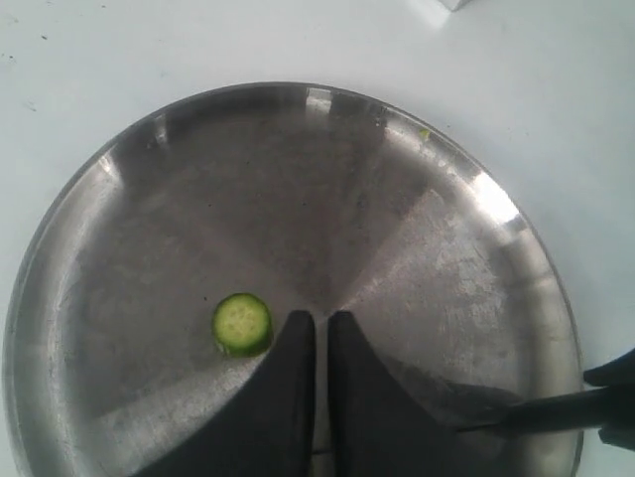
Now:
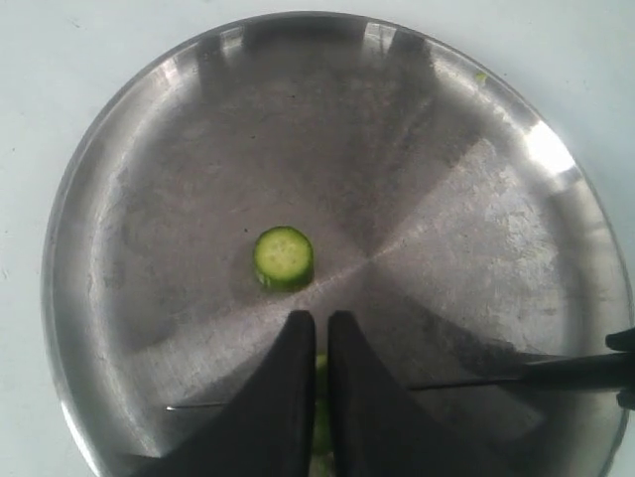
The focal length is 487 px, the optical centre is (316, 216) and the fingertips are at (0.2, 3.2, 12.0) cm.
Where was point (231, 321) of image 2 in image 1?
[193, 391]
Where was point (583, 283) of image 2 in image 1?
[533, 324]
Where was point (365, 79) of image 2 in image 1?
[316, 141]
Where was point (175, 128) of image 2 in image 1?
[132, 204]
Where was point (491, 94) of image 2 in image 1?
[435, 148]
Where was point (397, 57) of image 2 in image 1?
[345, 118]
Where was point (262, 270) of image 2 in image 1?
[221, 339]
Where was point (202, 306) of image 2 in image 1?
[164, 379]
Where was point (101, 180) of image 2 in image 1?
[60, 263]
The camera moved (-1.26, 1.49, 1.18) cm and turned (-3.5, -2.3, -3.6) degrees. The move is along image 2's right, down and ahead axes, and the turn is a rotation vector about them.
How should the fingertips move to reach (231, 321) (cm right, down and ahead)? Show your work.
In image 1: (193, 391)
Lens distortion: small
Without the rotation = (193, 391) rotated by (3.5, 2.3, 3.6) degrees = (206, 349)
Shift in y = 349 − 321 = 28 px
Pixels from centre = 349 − 216 = 133 px
Depth = (focal length × move down − pixels from centre × move ahead) / shift = (487 × 1.49 − 133 × 1.18) / 28 = (725.63 − 156.94) / 28 = 568.69 / 28 = 20.3 cm
Right of the camera = (x − centre x) × depth / focal length = (231 − 316) × 20.3 / 487 = -3.5 cm
Down from the camera = (y − centre y) × depth / focal length = (321 − 216) × 20.3 / 487 = 4.4 cm
From the fingertips = (right, down, depth) − fingertips = (-3.5, 4.4, 20.3) − (0.2, 3.2, 12.0) = (-3.7, 1.2, 8.3) cm
Between the fingers? no
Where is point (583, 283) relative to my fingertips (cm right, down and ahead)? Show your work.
In image 1: (533, 324)
Lens distortion: small
Without the rotation = (533, 324) rotated by (3.5, 2.3, 3.6) degrees = (548, 309)
Shift in x = 548 − 583 = -35 px
Pixels from centre = 548 − 316 = 232 px
Depth = (focal length × move right − pixels from centre × move ahead) / shift = (487 × (-1.26) − 232 × 1.18) / (-35) = (-613.62 − 273.76) / (-35) = -887.38 / (-35) = 25.4 cm
Right of the camera ≈ 13.8 cm
Down from the camera ≈ 3.4 cm
From the fingertips = (right, down, depth) − fingertips = (13.8, 3.4, 25.4) − (0.2, 3.2, 12.0) = (13.6, 0.2, 13.4) cm
Between the fingers? no
